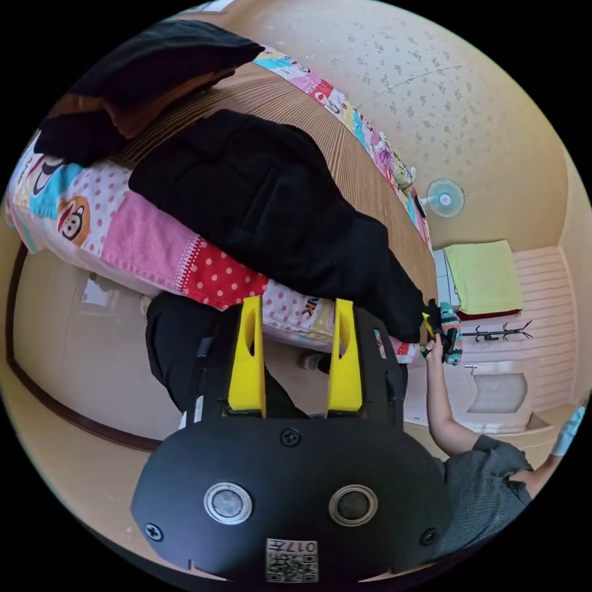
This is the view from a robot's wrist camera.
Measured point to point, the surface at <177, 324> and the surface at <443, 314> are 1.149 m apart.
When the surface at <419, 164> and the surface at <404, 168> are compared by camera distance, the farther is the surface at <419, 164>.
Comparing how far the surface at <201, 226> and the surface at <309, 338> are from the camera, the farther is the surface at <309, 338>.
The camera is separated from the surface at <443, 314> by 0.792 m.
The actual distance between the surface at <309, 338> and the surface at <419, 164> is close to 1.811 m.
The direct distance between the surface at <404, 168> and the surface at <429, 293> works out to 0.885 m.
